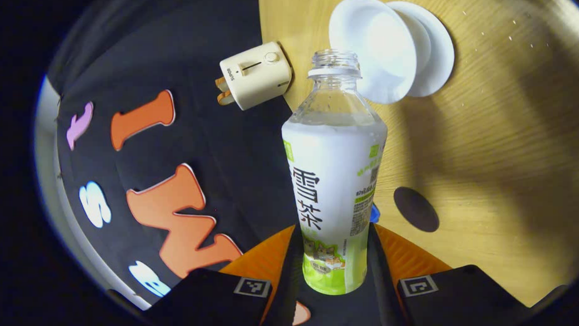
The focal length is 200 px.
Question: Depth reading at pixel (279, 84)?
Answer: 45 cm

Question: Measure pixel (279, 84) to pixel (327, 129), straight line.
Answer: 42 cm

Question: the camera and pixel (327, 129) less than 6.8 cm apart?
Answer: no

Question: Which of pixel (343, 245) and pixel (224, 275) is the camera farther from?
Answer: pixel (343, 245)

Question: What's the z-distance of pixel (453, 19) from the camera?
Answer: 7 cm

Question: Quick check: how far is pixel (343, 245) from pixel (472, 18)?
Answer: 20 cm

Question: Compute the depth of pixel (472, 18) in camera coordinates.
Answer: 5 cm

